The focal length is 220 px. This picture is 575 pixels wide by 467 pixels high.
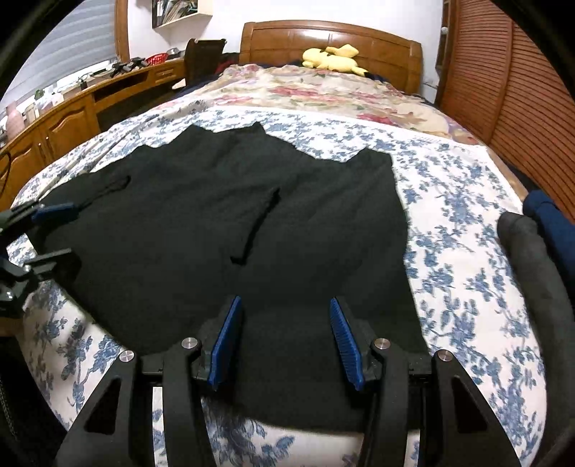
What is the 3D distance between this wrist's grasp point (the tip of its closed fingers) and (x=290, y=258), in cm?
4.4

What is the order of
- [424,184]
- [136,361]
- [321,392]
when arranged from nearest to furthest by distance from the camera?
[136,361], [321,392], [424,184]

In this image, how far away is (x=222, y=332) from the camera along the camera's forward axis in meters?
0.09

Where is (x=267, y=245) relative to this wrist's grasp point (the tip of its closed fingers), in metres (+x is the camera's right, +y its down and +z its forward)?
(-0.015, -0.040, 0.039)

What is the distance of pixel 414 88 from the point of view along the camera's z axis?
3.567ft

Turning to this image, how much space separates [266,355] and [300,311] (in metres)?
0.04

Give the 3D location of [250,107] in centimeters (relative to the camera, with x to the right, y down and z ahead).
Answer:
(-10.0, -39.9, 54.6)

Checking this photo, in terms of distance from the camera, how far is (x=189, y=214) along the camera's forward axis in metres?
0.19

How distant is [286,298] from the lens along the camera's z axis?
0.469 ft

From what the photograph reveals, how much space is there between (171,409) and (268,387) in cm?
6.9

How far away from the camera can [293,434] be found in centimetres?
9.3

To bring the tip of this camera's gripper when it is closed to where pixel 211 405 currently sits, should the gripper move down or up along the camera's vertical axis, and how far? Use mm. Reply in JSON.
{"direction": "down", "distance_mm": 51}

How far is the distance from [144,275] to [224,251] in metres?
0.07

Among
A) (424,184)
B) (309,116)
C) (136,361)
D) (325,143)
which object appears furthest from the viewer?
(309,116)

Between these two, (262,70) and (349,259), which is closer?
(349,259)

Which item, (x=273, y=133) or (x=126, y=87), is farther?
(x=126, y=87)

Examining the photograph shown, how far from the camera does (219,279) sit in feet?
0.49

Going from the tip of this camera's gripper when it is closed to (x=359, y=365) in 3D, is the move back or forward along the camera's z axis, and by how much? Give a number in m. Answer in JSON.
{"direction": "back", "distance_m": 0.059}

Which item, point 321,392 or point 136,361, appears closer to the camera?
point 136,361

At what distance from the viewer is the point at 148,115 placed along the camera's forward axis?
23.34 inches

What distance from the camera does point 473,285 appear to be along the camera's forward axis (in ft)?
0.56

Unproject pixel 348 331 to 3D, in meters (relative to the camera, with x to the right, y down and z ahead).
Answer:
(0.026, 0.034, 0.089)

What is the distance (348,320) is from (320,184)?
0.16 m

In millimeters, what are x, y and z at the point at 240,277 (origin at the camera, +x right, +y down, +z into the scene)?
(-31, 19, 152)

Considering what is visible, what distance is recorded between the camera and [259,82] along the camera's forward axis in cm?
91.2

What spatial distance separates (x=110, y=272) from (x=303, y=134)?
0.41m

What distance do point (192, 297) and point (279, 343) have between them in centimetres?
6.6
